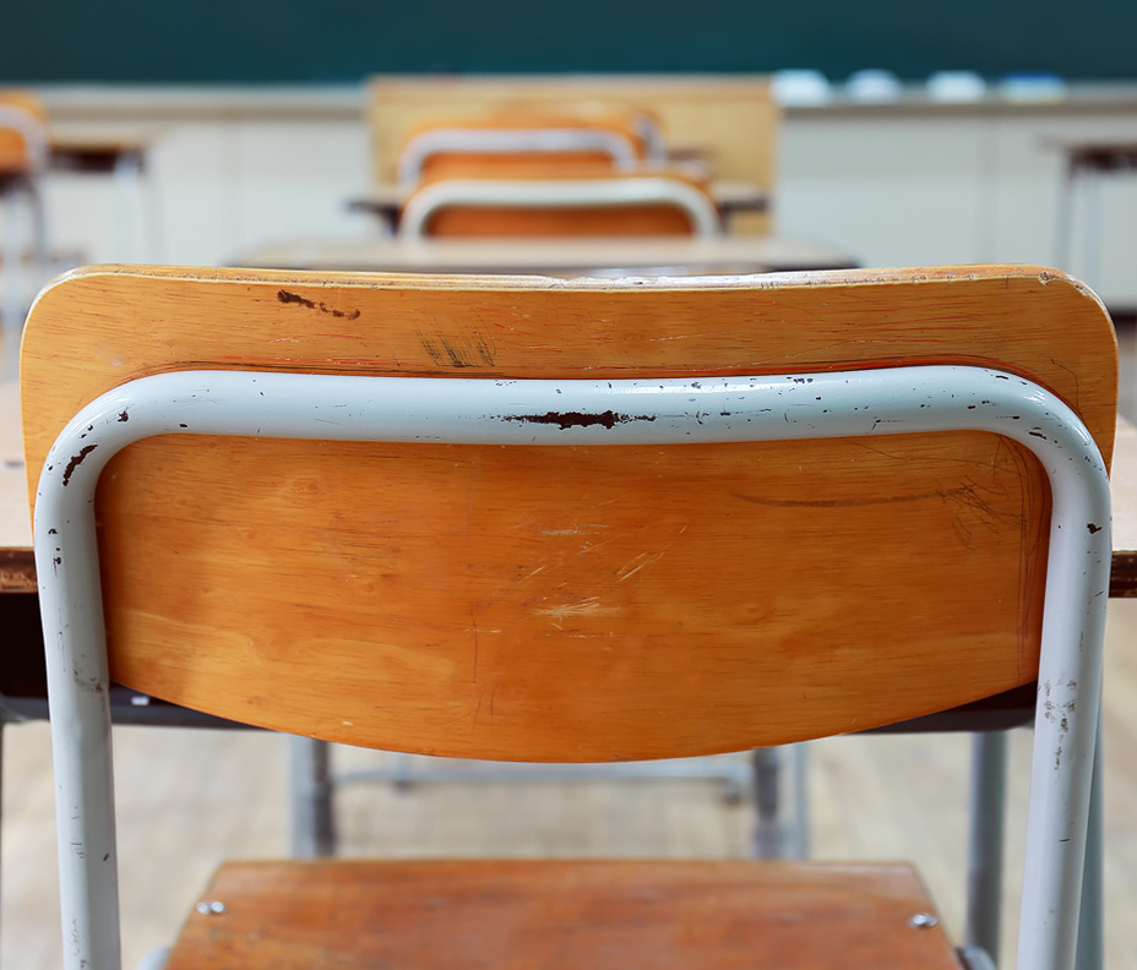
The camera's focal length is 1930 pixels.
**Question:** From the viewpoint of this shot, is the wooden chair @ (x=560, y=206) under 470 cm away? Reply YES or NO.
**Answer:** YES

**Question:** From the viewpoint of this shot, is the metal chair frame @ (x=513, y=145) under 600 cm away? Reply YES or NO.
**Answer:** YES

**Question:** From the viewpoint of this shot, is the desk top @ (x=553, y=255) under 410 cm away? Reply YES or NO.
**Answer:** YES

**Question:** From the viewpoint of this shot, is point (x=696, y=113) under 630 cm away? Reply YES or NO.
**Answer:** YES

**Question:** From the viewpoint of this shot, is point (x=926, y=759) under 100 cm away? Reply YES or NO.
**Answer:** NO

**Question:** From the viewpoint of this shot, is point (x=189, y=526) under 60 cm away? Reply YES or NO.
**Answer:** NO

